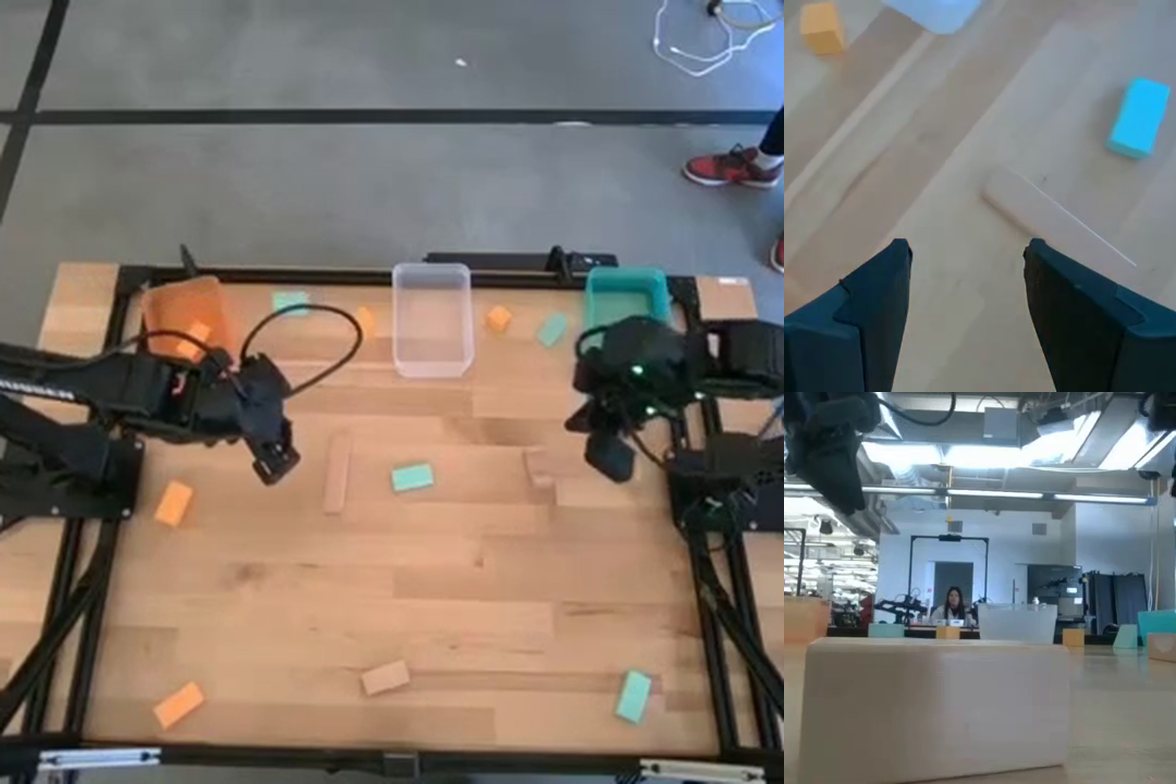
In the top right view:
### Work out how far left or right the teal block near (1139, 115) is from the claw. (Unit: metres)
right 0.152

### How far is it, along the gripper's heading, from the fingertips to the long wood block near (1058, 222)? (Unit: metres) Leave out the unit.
0.154

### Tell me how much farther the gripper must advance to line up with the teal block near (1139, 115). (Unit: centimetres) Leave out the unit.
18.4

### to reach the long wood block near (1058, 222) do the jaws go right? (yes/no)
yes

